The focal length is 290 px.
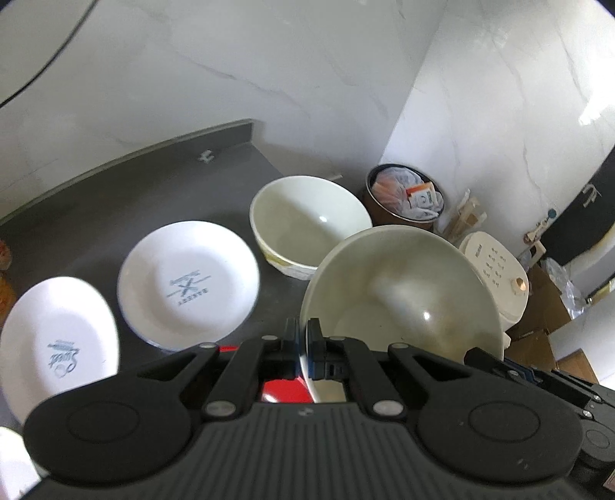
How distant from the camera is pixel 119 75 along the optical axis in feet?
0.92

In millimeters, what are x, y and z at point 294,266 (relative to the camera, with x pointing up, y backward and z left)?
(-12, -305, 11)

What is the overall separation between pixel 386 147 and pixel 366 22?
1.703 feet

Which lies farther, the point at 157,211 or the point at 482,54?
the point at 482,54

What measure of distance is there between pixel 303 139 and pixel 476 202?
46.6 cm

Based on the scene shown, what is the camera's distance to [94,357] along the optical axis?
25.2 cm

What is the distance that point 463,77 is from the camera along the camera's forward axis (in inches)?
23.42

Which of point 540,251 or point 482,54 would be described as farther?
point 540,251

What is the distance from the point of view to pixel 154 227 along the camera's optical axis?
0.38m

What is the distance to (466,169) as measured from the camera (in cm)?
72.9

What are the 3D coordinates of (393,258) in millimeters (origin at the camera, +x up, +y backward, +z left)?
(-2, -199, -64)

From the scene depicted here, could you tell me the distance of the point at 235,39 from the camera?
352 millimetres

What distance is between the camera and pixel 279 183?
0.37 m

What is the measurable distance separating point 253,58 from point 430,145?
62.7 cm

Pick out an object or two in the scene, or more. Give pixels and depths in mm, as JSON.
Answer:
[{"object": "large cream bowl", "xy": [400, 292], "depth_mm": 211}, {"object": "dark counter", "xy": [154, 185], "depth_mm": 428}]

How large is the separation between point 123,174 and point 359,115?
60.7 centimetres

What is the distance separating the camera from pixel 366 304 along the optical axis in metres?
0.21
